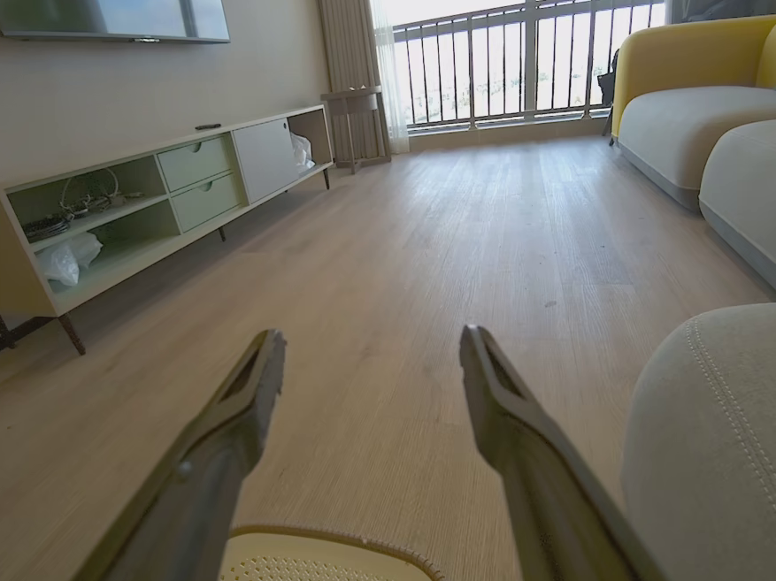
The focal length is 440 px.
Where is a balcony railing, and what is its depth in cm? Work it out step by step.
Pixel: (480, 81)
Edge pixels: (526, 3), (544, 117)
Apparent size = √((544 - 526)² + (117 - 3)²) = 115 px
Physical size ≈ 78.5 cm
Depth = focal length · physical size / apparent size = 440 · 78.5 / 115 = 300.3 cm
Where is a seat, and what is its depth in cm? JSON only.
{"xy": [677, 121], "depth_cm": 154.1}
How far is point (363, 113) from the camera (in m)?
3.184
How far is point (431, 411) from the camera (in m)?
0.847
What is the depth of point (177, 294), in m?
1.592
